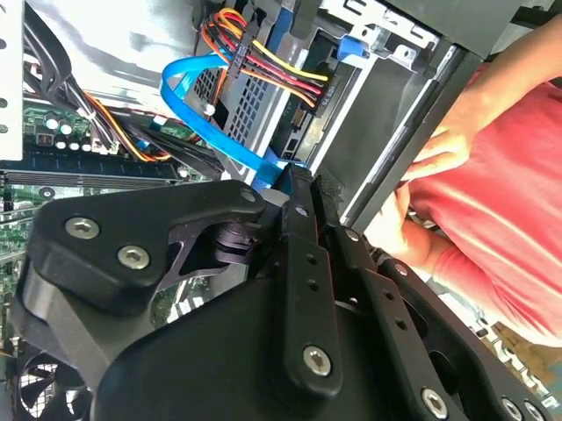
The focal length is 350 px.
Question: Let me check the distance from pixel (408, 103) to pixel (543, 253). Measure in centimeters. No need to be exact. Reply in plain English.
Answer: The distance separating pixel (408, 103) and pixel (543, 253) is roughly 50 cm.

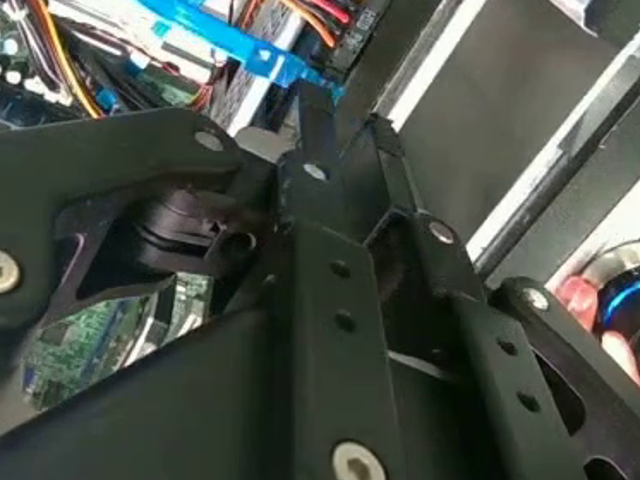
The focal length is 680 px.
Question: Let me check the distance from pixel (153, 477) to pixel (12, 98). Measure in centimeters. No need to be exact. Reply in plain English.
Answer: The distance separating pixel (153, 477) and pixel (12, 98) is roughly 30 cm.

